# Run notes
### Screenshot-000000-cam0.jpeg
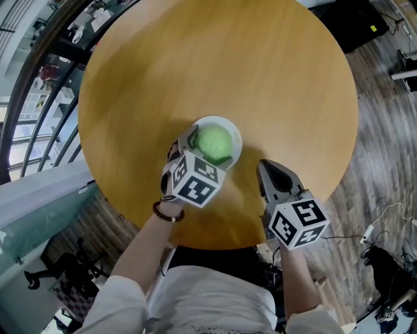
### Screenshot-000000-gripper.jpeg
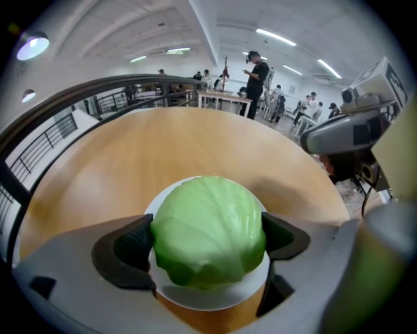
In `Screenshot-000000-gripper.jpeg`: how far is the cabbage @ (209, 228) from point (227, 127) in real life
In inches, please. 12.4
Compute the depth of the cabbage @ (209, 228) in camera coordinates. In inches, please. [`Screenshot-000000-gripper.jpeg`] 2.2
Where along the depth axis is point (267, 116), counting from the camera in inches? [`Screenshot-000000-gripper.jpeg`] 149.9
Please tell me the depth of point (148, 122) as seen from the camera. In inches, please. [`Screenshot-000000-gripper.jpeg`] 12.3
